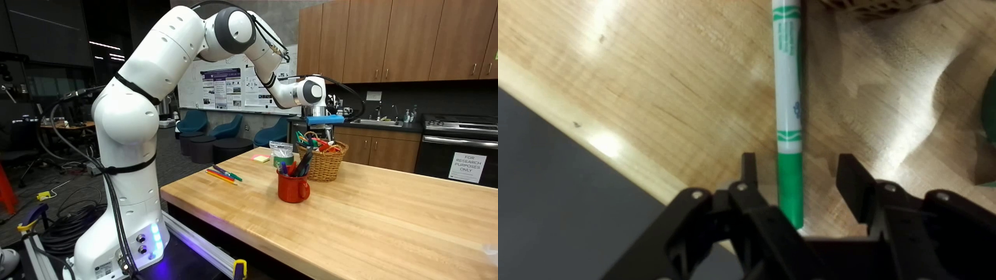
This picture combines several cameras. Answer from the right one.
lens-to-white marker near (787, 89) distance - 0.159 m.
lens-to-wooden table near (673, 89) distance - 0.177 m.
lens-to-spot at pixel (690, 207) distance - 0.107 m.
